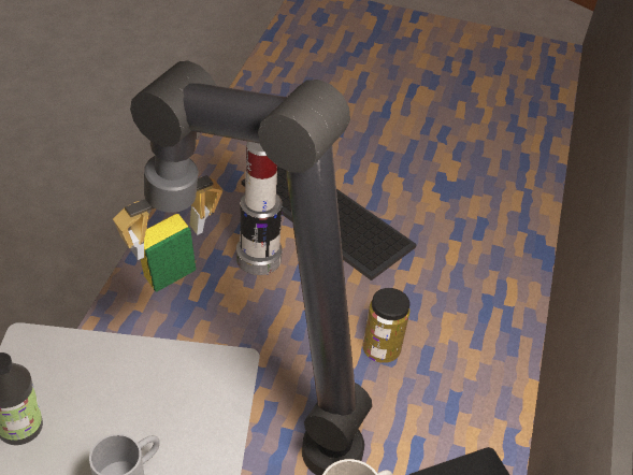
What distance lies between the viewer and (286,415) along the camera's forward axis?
1394 mm

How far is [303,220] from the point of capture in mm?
1013

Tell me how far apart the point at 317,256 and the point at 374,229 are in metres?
0.659

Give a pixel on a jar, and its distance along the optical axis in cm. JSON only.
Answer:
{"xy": [386, 325], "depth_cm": 140.7}

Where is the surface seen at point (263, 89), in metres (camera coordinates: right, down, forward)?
(-0.122, -0.342, 2.022)

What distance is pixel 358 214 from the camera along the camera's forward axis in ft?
5.652

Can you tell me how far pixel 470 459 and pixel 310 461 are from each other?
253 mm

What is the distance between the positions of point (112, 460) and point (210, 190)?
1.467 feet

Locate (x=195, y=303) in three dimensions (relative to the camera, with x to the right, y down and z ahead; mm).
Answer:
(-216, 118, 1547)

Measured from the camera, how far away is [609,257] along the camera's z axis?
1134mm

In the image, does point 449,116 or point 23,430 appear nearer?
point 23,430

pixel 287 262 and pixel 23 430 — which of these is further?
pixel 287 262

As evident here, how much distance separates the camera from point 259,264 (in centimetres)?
158.3

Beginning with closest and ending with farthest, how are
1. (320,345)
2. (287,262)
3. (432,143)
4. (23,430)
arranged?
(320,345), (23,430), (287,262), (432,143)

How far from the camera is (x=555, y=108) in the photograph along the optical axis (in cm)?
205.5

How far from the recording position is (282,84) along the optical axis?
2043 millimetres

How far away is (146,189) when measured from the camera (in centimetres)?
111.7

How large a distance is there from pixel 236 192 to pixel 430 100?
0.558m
